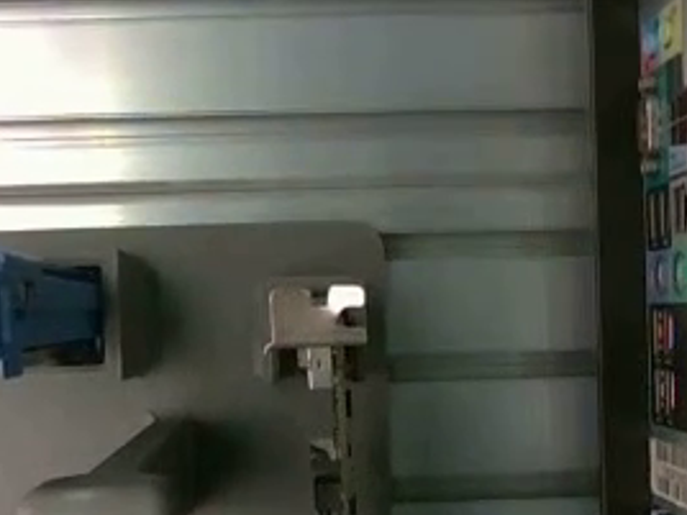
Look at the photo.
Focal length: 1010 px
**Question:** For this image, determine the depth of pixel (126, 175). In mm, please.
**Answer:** 331 mm.

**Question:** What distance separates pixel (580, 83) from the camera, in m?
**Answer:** 0.337 m.

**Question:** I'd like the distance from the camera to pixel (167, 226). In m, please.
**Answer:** 0.325 m.

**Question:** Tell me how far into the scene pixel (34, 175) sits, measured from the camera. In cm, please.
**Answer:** 32.9 cm.

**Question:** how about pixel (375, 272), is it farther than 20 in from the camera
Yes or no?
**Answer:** No.

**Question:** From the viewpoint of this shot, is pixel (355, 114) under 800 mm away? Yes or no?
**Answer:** Yes.

